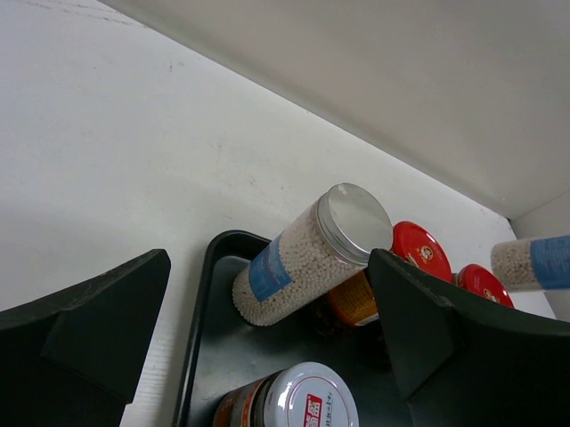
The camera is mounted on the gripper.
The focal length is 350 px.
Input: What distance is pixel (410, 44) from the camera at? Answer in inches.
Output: The depth at pixel (410, 44) is 20.6 inches.
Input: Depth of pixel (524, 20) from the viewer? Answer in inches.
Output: Pixel (524, 20) lies at roughly 19.4 inches from the camera.
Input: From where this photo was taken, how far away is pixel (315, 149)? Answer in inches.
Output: Pixel (315, 149) has a depth from the camera of 20.9 inches.
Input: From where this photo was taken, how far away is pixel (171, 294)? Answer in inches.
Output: The range from the camera to pixel (171, 294) is 11.5 inches.
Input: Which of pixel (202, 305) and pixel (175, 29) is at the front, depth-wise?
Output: Between pixel (202, 305) and pixel (175, 29), the lens is nearest to pixel (202, 305).
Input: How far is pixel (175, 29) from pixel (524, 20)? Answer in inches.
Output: The real-world distance between pixel (175, 29) and pixel (524, 20) is approximately 19.9 inches.
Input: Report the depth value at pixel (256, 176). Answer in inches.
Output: The estimated depth of pixel (256, 176) from the camera is 16.8 inches.
